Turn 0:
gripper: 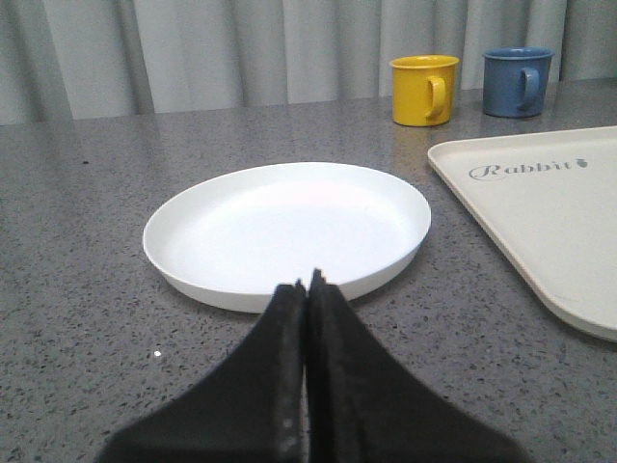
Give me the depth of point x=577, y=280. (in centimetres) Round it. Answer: 25 centimeters.
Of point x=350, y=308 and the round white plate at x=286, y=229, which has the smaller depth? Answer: Point x=350, y=308.
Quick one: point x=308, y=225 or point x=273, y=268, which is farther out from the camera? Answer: Point x=308, y=225.
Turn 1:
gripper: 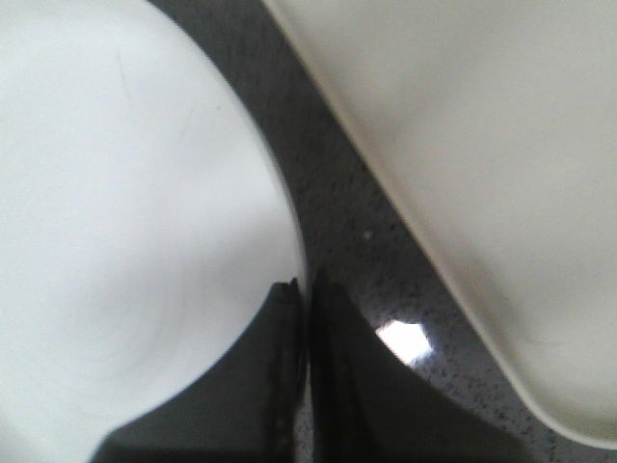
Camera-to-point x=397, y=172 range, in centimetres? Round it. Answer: 18 centimeters.
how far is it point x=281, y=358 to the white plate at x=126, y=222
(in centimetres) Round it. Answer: 9 centimeters.
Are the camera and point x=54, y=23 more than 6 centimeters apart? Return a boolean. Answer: True
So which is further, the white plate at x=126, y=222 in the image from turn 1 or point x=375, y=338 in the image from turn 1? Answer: The white plate at x=126, y=222 in the image from turn 1.
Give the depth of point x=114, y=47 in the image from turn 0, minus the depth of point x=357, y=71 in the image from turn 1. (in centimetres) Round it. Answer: 48 centimeters.
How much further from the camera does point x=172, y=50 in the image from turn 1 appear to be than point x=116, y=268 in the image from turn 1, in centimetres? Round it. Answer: 5 centimeters.
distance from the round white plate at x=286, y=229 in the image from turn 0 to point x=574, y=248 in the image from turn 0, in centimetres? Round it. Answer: 18 centimeters.
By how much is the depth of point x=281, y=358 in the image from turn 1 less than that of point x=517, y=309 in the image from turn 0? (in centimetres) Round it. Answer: 16 centimeters.
